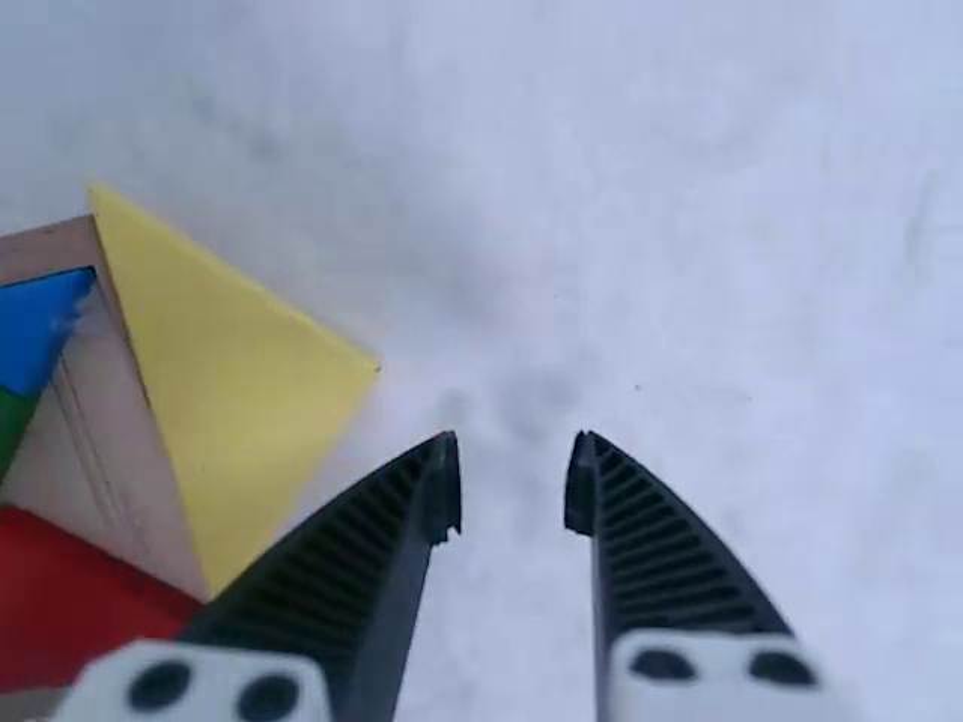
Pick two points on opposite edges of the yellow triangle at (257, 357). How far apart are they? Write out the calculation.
Actual size ≈ 4.8 cm
Edges: (148, 392), (333, 334)
Size in pixels = √((333 − 148)² + (392 − 334)²) = 194 px
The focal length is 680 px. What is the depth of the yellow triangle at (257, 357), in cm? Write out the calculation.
Distance = focal length × actual size / size in pixels = 680 × 4.8 / 194 = 16.8 cm
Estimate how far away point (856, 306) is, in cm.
15.5
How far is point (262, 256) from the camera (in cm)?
16.3
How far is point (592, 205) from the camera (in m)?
0.152
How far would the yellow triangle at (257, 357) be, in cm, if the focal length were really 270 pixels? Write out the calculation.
Distance = focal length × actual size / size in pixels = 270 × 4.8 / 194 = 6.7 cm
